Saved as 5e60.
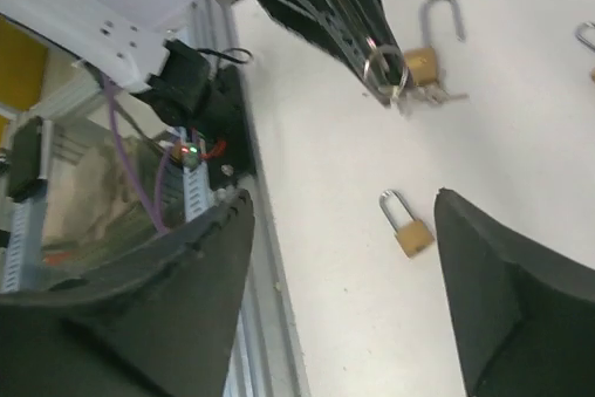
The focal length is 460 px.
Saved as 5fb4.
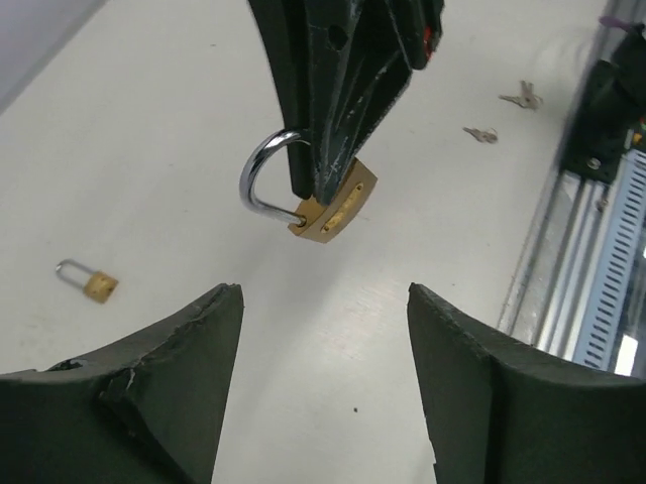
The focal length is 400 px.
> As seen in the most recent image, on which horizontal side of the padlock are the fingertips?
right
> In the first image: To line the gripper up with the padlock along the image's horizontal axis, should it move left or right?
right
